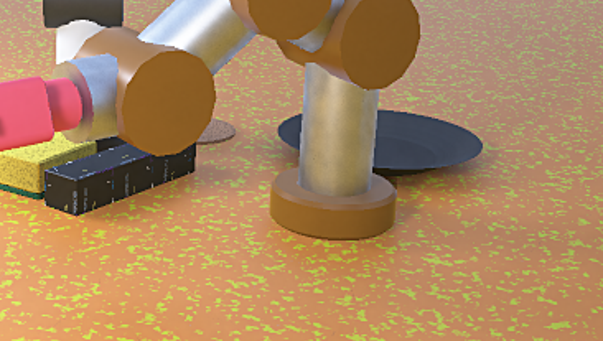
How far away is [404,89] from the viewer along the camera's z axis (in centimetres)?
163.1

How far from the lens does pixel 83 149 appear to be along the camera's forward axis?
3.895 ft

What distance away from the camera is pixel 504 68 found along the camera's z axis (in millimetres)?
1783

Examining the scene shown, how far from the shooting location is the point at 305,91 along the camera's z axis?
1.099 meters

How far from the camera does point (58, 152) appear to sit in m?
1.159

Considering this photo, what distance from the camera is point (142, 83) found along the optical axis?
0.952 meters

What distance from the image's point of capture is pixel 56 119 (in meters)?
0.935

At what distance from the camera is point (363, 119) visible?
1.089 m
